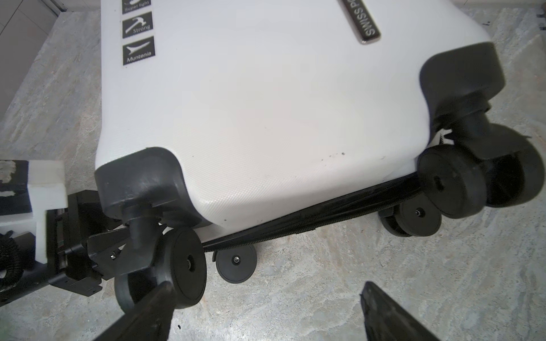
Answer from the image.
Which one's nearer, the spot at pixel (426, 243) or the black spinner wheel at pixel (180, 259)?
the black spinner wheel at pixel (180, 259)
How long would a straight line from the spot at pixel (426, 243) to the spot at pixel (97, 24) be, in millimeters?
around 883 millimeters
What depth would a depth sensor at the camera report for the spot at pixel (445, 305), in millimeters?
around 258 millimeters
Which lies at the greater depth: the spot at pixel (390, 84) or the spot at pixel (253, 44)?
the spot at pixel (253, 44)
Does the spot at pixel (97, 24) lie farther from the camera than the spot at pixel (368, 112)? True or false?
true
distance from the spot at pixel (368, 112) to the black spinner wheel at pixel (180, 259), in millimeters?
around 160 millimeters
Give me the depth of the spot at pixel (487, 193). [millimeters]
around 133 millimeters
